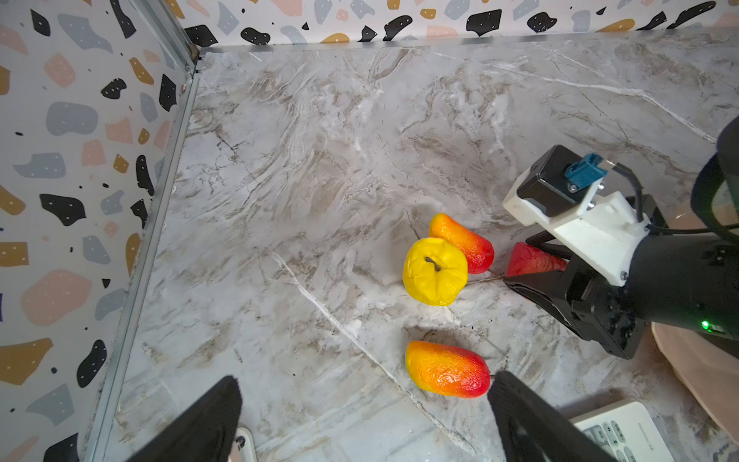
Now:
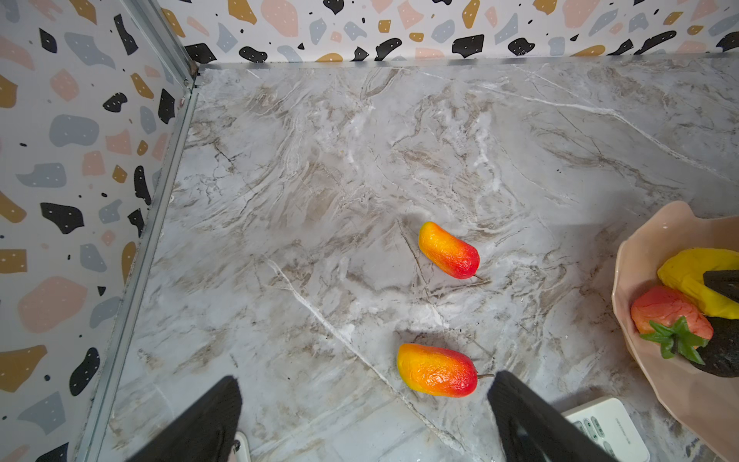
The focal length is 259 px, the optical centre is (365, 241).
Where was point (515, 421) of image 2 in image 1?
on the gripper
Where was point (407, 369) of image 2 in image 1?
[415, 368]
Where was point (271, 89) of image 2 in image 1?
[274, 73]
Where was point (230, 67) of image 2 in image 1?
[232, 50]
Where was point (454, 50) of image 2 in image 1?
[468, 27]
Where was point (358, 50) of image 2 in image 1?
[366, 29]
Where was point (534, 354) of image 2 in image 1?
[550, 353]
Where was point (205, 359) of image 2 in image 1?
[210, 353]
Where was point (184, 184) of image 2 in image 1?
[186, 174]
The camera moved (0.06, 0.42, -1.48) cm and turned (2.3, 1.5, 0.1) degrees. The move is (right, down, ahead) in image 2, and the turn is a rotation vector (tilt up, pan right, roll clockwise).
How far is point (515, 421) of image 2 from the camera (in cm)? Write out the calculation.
In image 1: it moves with the camera, so can't triangulate
Depth ≈ 8.0 cm
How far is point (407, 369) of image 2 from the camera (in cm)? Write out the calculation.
In image 1: (415, 368)
Lens distortion: small, but non-square pixels can throw off triangulation
Depth ≈ 26.2 cm
